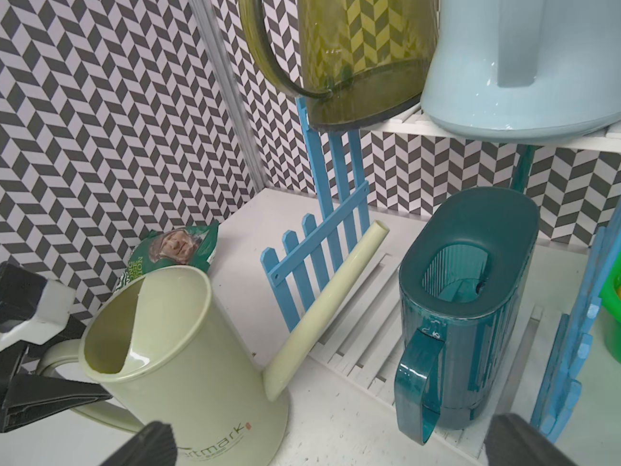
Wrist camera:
1. What's the depth of the spot at pixel (x=180, y=24) in this frame in centimetres? No need to be exact. Return JSON.
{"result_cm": 66}
2. Please give distance of the spot at pixel (x=241, y=462) from the spot at pixel (x=419, y=283). Answer in centimetres. No need to be exact. Return JSON.
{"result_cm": 25}
3. How far from the camera would you say the spot at pixel (x=163, y=97) is in centimetres? No need to be exact. Return JSON.
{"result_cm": 67}
4. Determine the distance from the spot at pixel (x=198, y=376) to the spot at pixel (x=88, y=130). Answer in centimetres. No need to be exact. Return JSON.
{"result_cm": 53}
5. Compute the norm of the vector from the spot at pixel (x=180, y=24) to the spot at pixel (x=163, y=97). Answer in centimetres. No need to be exact. Return JSON.
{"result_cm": 14}
6. From the camera, how far is the spot at pixel (x=574, y=11) in centimetres? No need to be exact. Return JSON.
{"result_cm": 16}
